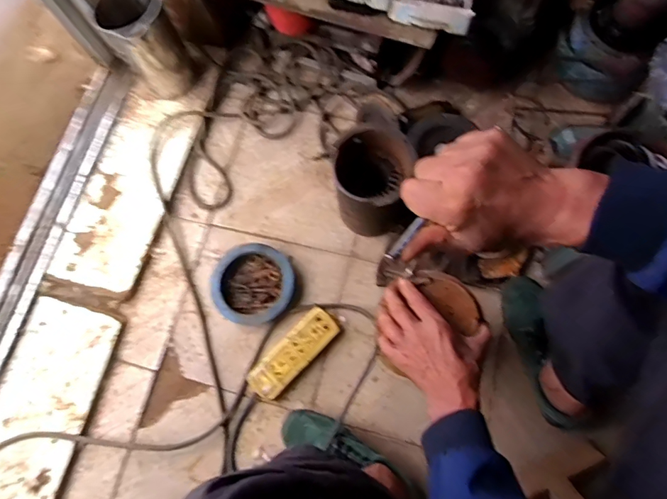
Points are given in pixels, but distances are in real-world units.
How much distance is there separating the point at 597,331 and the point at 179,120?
915 millimetres

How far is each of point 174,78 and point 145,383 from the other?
667 millimetres

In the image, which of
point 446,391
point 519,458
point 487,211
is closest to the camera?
point 487,211

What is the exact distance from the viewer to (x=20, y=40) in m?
1.056

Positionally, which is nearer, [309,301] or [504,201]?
[504,201]

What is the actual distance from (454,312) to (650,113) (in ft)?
1.793

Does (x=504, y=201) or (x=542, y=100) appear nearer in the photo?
(x=504, y=201)

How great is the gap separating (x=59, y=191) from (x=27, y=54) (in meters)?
0.374

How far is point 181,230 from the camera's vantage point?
36.90 inches

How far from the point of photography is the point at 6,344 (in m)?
0.885

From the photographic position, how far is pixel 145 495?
805 millimetres

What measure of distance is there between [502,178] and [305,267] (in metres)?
0.600

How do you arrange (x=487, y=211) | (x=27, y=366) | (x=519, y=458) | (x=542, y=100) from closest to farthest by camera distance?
(x=487, y=211), (x=519, y=458), (x=27, y=366), (x=542, y=100)

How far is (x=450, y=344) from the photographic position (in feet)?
1.741

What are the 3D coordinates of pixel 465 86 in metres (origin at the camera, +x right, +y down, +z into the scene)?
(0.299, -0.370, 0.990)

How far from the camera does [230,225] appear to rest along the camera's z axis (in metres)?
0.936

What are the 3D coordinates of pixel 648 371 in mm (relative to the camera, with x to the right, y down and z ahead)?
(340, 132, 471)

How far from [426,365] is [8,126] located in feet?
3.532

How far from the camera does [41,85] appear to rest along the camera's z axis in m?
1.047

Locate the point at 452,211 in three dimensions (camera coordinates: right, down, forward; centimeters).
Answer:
(9.0, -2.9, 32.9)

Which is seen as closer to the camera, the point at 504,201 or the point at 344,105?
the point at 504,201

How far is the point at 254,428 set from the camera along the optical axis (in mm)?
815

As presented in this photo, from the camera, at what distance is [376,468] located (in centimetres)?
66.7
